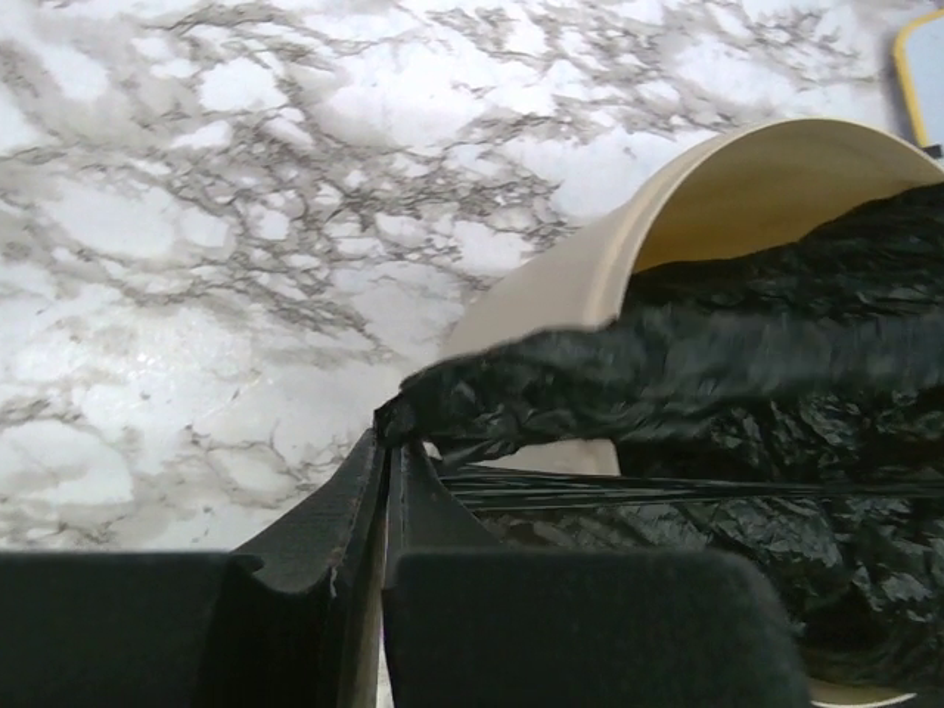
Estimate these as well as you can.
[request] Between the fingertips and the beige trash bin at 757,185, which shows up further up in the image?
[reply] the beige trash bin at 757,185
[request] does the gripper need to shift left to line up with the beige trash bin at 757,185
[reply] no
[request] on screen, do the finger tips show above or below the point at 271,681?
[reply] above
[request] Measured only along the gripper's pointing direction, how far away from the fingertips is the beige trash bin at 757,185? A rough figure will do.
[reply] 6 in
